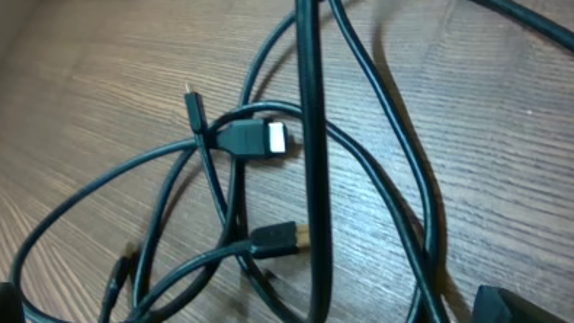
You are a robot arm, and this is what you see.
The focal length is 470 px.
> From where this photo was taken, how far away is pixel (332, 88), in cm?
Looks like 24.0 centimeters.
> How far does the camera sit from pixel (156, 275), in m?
Somewhere near 0.261 meters.
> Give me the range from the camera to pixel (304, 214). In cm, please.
21.9 centimeters, roughly.
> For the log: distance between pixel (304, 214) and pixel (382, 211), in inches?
It comes to 1.5 inches.
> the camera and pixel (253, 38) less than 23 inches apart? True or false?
True.
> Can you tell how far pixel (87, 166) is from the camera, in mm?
It's roughly 356 millimeters from the lens.
